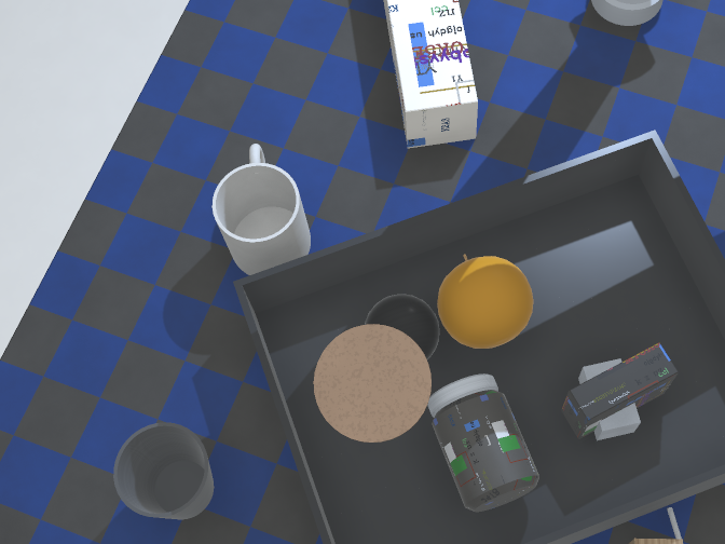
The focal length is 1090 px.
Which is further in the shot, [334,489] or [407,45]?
[407,45]

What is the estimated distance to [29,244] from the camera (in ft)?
5.869

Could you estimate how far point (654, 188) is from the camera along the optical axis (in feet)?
3.313

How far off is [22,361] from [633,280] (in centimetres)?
56.8

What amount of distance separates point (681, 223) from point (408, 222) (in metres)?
0.248

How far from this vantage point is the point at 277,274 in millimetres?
951

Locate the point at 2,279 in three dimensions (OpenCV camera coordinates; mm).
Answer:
(-577, 11, 1769)

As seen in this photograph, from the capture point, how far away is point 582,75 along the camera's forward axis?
1.087 metres

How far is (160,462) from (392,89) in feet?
1.409

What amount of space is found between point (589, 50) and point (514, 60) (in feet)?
0.254

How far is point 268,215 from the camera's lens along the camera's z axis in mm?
1047

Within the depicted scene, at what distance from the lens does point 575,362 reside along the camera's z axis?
0.973 m

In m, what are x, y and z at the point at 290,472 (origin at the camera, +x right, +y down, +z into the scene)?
(-0.063, 0.175, 0.957)

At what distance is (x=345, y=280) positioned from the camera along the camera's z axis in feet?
3.333

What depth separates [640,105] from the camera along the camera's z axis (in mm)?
1069

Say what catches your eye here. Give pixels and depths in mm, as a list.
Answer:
- mug (260, 214): 1048 mm
- box (618, 389): 893 mm
- cup (164, 472): 960 mm
- jar (481, 443): 884 mm
